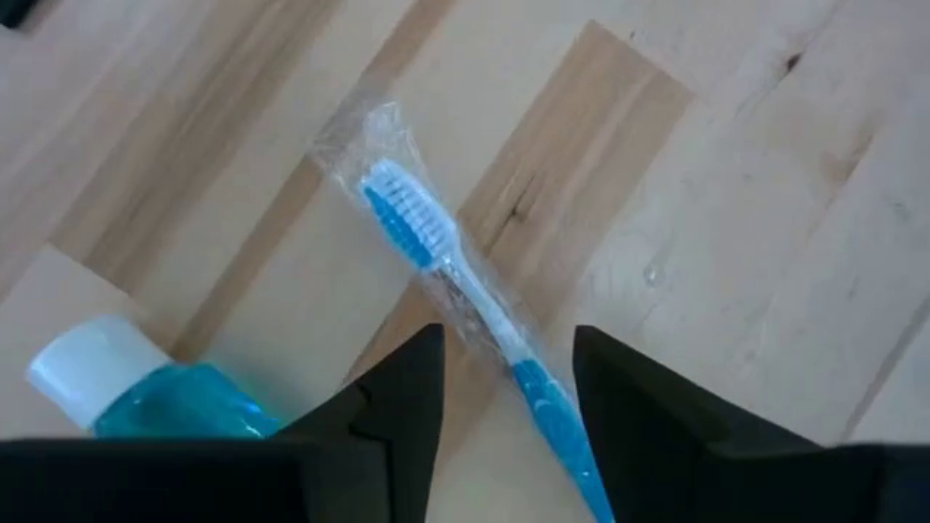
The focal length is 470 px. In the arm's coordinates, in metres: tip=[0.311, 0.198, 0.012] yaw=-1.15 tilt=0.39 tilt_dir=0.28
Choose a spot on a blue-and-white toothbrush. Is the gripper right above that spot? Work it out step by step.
Blue-and-white toothbrush: at (468, 288)
Going straight down, the gripper lands at: (499, 332)
Offset right in the picture: about -0.009 m
Offset up in the picture: about 0.012 m
Picture right, in the arm's axes = (cos(yaw), sin(yaw)) = (cos(-1.15), sin(-1.15)) = (0.408, -0.913)
Picture up, in the arm's axes = (-sin(yaw), cos(yaw)) = (0.913, 0.408)
Move = offset right * picture right + offset up * picture up = -0.009 * (0.408, -0.913) + 0.012 * (0.913, 0.408) = (0.007, 0.013) m
Goal = tip + move = (0.311, 0.198) + (0.007, 0.013) = (0.318, 0.211) m
Length of the move = sqrt(0.007^2 + 0.013^2) = 0.015 m
Lined up (within 0.02 m)? 0.015 < 0.02, so yes
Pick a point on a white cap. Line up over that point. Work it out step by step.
White cap: at (96, 369)
Going straight down, the gripper lands at: (499, 332)
Offset right in the picture: about -0.095 m
Offset up in the picture: about -0.007 m
Picture right, in the arm's axes = (cos(yaw), sin(yaw)) = (cos(-1.15), sin(-1.15)) = (0.408, -0.913)
Picture up, in the arm's axes = (-sin(yaw), cos(yaw)) = (0.913, 0.408)
Move = offset right * picture right + offset up * picture up = -0.095 * (0.408, -0.913) + (-0.007) * (0.913, 0.408) = (-0.045, 0.084) m
Goal = tip + move = (0.311, 0.198) + (-0.045, 0.084) = (0.266, 0.282) m
Length of the move = sqrt((-0.045)^2 + 0.084^2) = 0.095 m
Lined up before the move (within 0.02 m)? 0.095 >= 0.02, so no
